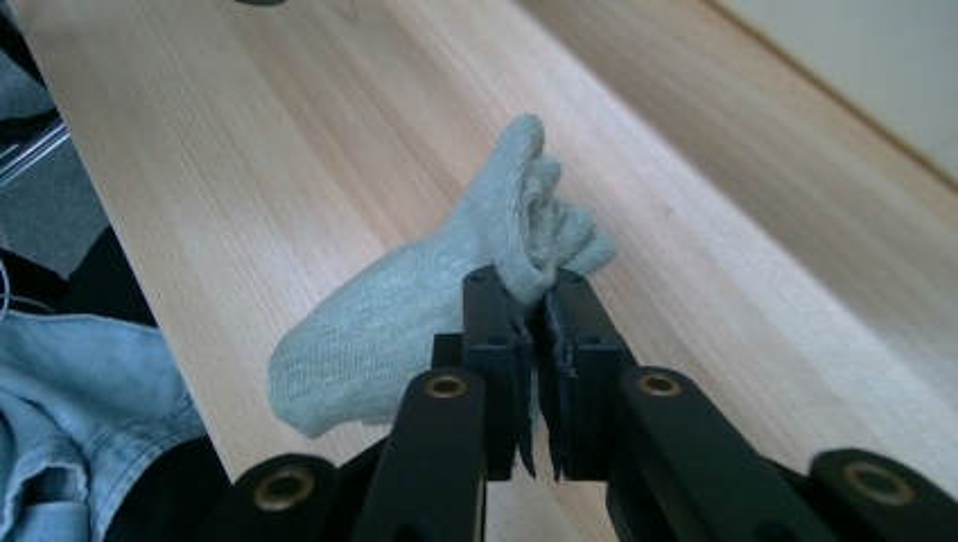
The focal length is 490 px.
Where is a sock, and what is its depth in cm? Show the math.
Position in the image: (353, 353)
Opposite edges: (303, 432), (553, 197)
Span in the image = sqrt((553 - 303)^2 + (432 - 197)^2) = 343 px
Real span: about 7.2 cm
Depth = focal length * real span / span in the image = 490 * 7.2 / 343 = 10.3 cm
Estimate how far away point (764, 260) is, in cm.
13.9
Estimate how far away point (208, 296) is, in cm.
17.3
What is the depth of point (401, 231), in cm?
16.5
